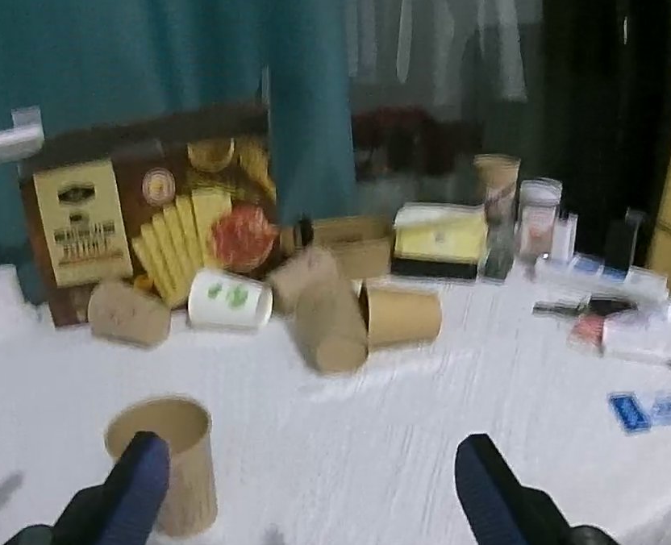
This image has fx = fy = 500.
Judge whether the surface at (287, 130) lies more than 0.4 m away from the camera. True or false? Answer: true
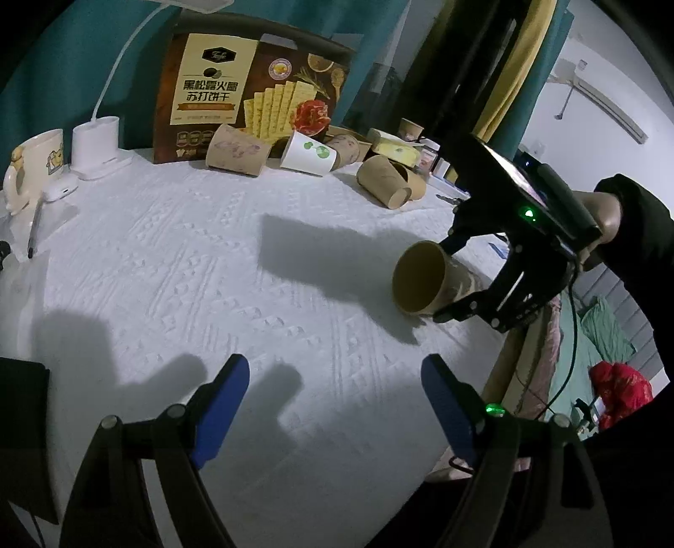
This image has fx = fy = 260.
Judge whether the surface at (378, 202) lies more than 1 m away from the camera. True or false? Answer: false
